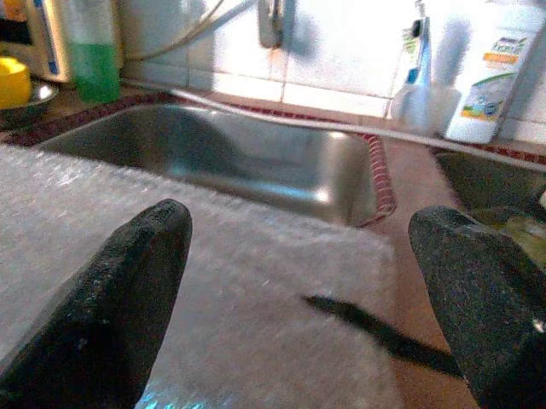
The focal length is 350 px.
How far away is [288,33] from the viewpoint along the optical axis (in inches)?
23.23

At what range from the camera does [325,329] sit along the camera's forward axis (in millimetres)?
170

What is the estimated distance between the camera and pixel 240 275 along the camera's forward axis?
0.20m

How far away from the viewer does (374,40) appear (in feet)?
1.86

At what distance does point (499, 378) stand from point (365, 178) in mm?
397

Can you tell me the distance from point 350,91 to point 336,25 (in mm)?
111

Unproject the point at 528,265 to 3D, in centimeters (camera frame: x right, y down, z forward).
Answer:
(5.1, 1.3, 6.7)

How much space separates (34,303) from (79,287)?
5.41 inches

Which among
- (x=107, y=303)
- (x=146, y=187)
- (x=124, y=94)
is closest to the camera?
(x=107, y=303)

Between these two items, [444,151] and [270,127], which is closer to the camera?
[444,151]

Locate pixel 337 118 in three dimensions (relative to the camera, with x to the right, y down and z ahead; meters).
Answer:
(0.114, -0.136, 0.584)

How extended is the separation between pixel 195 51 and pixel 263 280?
1.846ft

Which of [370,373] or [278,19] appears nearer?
[370,373]

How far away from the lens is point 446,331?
8.2 cm

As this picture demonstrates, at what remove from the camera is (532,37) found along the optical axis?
45.8 centimetres

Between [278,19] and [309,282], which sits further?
[278,19]

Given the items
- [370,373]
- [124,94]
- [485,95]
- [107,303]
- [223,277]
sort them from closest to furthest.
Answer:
[107,303]
[370,373]
[223,277]
[485,95]
[124,94]

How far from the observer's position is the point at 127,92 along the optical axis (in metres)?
0.58

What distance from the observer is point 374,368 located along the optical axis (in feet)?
0.52

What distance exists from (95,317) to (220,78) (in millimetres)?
645

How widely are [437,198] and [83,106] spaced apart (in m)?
0.49

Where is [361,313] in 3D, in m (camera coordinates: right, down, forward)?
(0.049, 0.061, 0.182)

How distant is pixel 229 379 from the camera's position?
14.4cm
